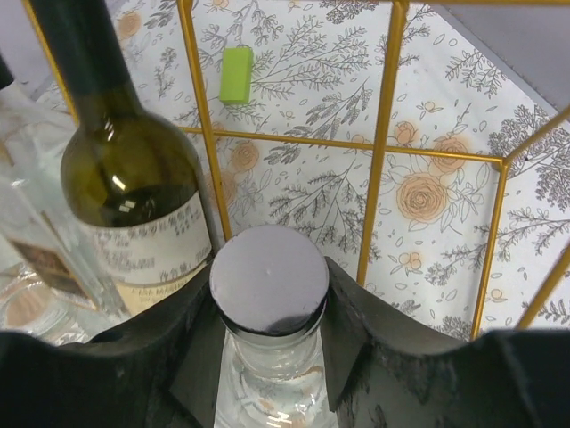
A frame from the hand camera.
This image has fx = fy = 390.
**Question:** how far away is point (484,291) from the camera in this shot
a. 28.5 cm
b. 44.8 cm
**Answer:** a. 28.5 cm

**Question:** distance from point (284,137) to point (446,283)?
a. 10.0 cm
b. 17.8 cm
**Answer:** b. 17.8 cm

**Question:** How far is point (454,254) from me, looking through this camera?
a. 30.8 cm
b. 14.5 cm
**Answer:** a. 30.8 cm

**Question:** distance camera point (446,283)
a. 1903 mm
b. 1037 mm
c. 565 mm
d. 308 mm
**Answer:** d. 308 mm

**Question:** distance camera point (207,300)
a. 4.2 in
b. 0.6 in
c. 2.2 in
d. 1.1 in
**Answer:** a. 4.2 in

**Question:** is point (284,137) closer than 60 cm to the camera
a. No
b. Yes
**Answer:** b. Yes

